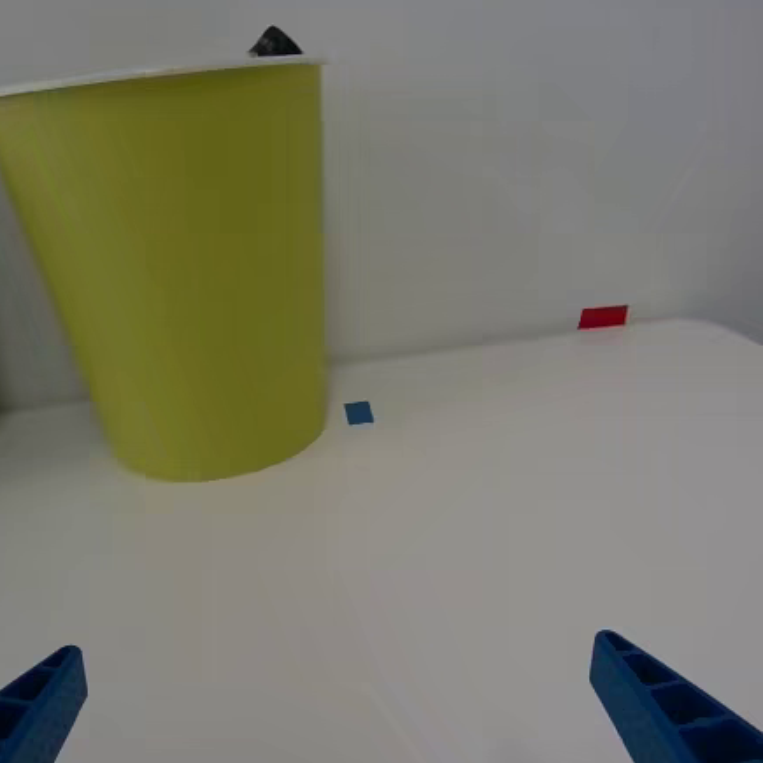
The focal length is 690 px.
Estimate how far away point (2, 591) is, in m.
0.36
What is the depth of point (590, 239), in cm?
58.2
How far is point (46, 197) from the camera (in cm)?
35.6
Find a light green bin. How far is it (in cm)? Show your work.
Position in the image: (186, 272)
Endpoints: (141, 73), (215, 477)
Apparent size = sqrt((215 - 141)^2 + (477 - 73)^2) = 411 px
Physical size: about 22.8 cm
Depth = focal length * physical size / apparent size = 690 * 22.8 / 411 = 38.3 cm
